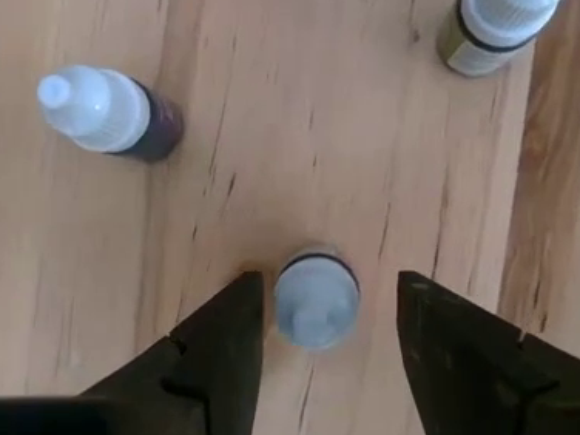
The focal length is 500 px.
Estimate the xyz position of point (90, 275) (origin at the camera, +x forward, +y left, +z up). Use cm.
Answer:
(13.9, 5.6, -1.6)

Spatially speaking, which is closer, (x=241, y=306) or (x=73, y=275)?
(x=241, y=306)

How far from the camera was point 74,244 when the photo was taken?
0.456 feet

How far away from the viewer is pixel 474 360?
70 mm

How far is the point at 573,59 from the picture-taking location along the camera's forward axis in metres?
0.126

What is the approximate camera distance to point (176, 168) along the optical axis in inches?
5.35

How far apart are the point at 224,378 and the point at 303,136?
78 millimetres

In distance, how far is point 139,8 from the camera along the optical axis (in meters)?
0.136

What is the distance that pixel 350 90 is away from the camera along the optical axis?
0.131m

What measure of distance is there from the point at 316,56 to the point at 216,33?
1.10 inches

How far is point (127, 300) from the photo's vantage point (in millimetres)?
138

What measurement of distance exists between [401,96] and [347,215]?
3.4 centimetres

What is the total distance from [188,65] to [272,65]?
23mm

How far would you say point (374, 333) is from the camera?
0.132 m

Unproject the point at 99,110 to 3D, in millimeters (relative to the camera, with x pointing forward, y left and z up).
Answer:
(95, 37, 21)

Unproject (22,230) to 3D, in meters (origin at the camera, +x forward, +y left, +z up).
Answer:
(0.140, 0.076, -0.004)

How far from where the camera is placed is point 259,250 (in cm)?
13.4

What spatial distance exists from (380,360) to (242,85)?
0.081m

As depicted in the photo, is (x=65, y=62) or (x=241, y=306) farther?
(x=65, y=62)

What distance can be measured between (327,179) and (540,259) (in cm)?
5.8
